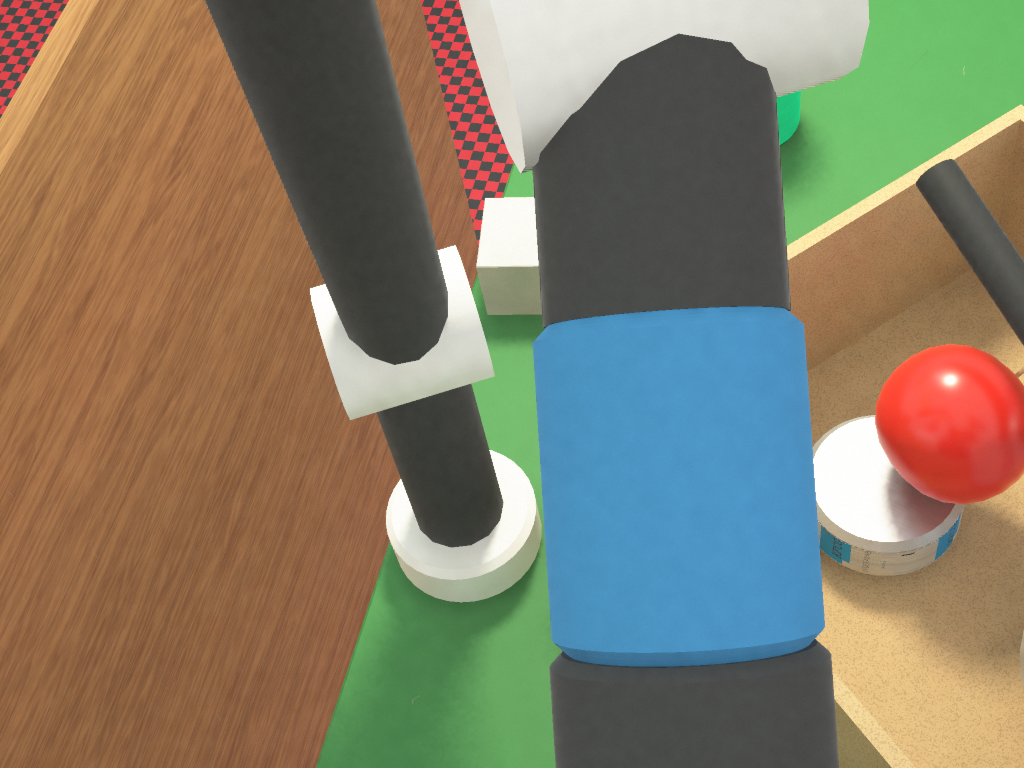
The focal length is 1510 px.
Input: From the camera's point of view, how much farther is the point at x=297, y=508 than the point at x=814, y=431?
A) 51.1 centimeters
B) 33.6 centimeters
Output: A
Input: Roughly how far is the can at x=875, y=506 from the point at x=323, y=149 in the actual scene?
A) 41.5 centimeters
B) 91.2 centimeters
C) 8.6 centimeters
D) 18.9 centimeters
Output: A
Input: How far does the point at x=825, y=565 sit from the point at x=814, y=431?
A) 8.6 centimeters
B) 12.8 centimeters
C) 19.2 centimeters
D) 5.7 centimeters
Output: A
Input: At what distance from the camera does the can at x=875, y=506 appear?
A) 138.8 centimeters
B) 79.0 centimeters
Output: B
